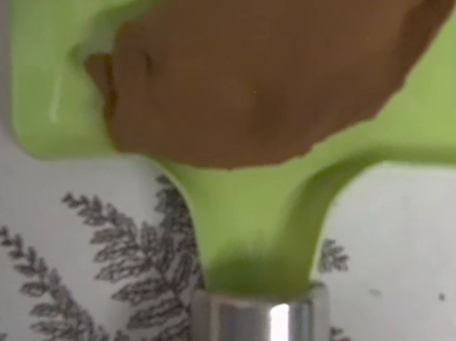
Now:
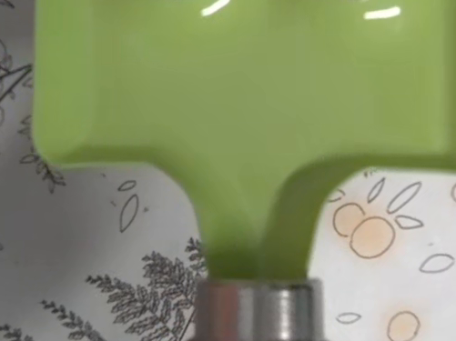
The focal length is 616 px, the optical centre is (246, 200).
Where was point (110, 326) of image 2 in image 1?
[89, 284]
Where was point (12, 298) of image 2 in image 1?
out of view
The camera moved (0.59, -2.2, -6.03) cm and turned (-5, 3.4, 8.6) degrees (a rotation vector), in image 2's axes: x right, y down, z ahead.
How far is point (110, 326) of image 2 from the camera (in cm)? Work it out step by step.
Match in image 1: (89, 284)
Lens distortion: small, but non-square pixels can throw off triangulation
Depth ~ 15.5 cm
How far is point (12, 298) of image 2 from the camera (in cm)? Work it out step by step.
Match in image 1: out of view, so can't triangulate
Depth ~ 15.2 cm
